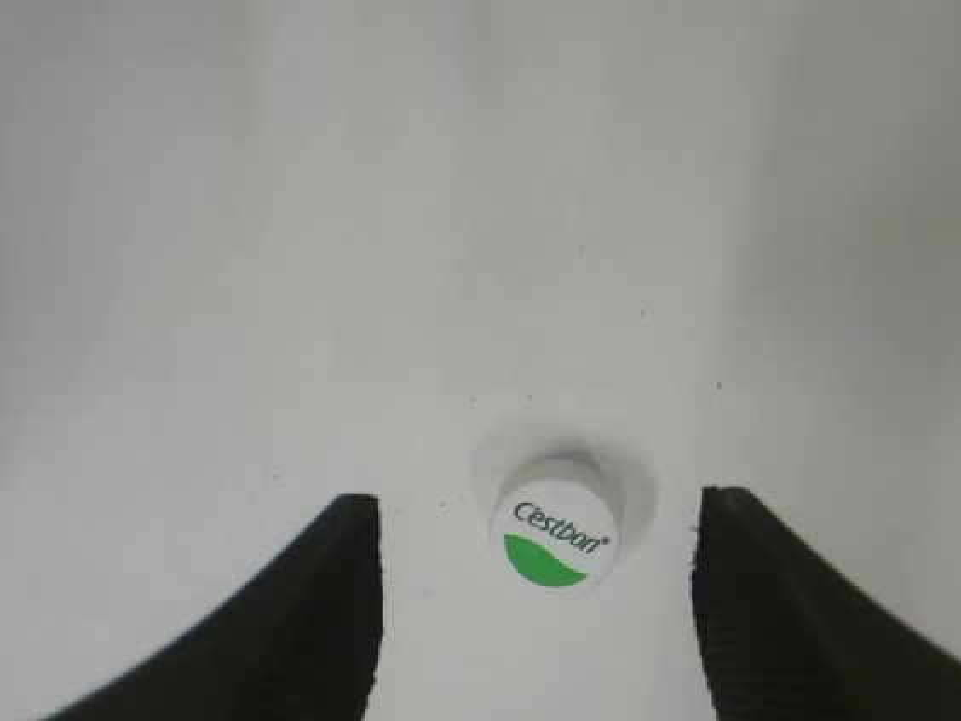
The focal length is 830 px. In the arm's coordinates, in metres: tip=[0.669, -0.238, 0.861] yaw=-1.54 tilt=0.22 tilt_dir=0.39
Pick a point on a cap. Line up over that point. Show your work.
Cap: at (556, 539)
Going straight down, the gripper lands at: (551, 476)
Error right in the image: about 0.001 m
Error up in the image: about -0.012 m
Image right, in the arm's axes = (cos(yaw), sin(yaw)) = (cos(-1.54), sin(-1.54)) = (0.031, -1.000)
Image up, in the arm's axes = (-sin(yaw), cos(yaw)) = (1.000, 0.031)
Move = error right * image right + error up * image up = 0.001 * (0.031, -1.000) + (-0.012) * (1.000, 0.031) = (-0.012, -0.001) m
New position = tip + move = (0.669, -0.238) + (-0.012, -0.001) = (0.657, -0.239) m
Length of the move = sqrt((-0.012)^2 + (-0.001)^2) = 0.012 m
Already lined up (within 0.02 m)? 0.012 < 0.02, so yes
